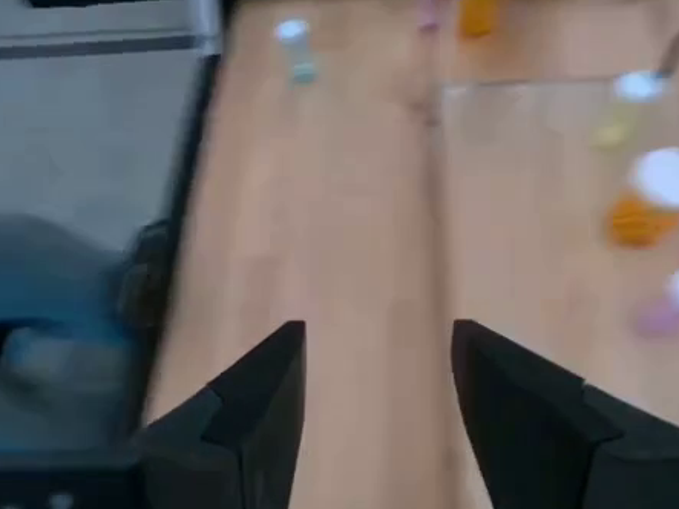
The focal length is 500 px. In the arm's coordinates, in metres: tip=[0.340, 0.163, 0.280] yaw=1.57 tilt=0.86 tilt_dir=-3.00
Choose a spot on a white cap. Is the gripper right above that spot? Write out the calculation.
White cap: at (675, 177)
Where the gripper would land: (418, 466)
Offset right in the picture ≈ 0.178 m
Offset up in the picture ≈ 0.162 m
Picture right, in the arm's axes = (cos(yaw), sin(yaw)) = (cos(1.57), sin(1.57)) = (0.001, 1.000)
Picture up, in the arm's axes = (-sin(yaw), cos(yaw)) = (-1.000, 0.001)
Move = offset right × picture right + offset up × picture up = 0.178 × (0.001, 1.000) + 0.162 × (-1.000, 0.001) = (-0.162, 0.178) m
Goal = tip + move = (0.340, 0.163) + (-0.162, 0.178) = (0.178, 0.341) m
Length of the move = √((-0.162)² + 0.178²) = 0.241 m
Lined up (within 0.02 m)? 0.241 ≥ 0.02, so no
